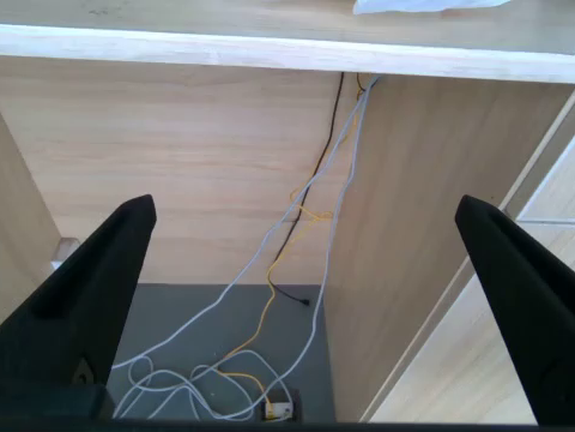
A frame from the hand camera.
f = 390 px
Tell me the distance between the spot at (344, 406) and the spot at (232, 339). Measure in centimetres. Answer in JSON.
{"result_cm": 34.4}
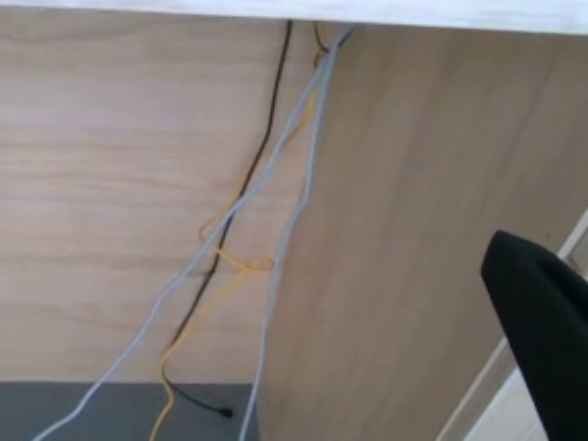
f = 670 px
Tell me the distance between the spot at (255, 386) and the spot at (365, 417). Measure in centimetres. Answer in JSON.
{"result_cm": 52.1}
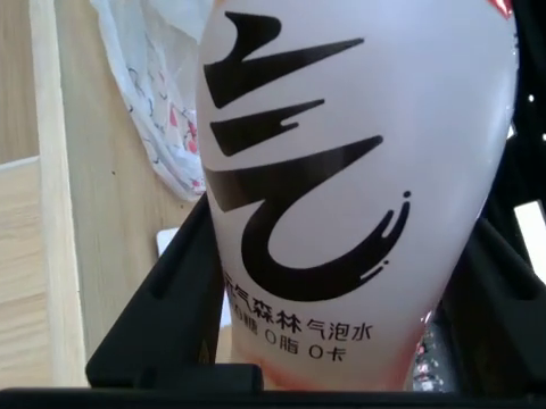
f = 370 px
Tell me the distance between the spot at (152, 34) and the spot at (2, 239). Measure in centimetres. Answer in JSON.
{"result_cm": 32.4}
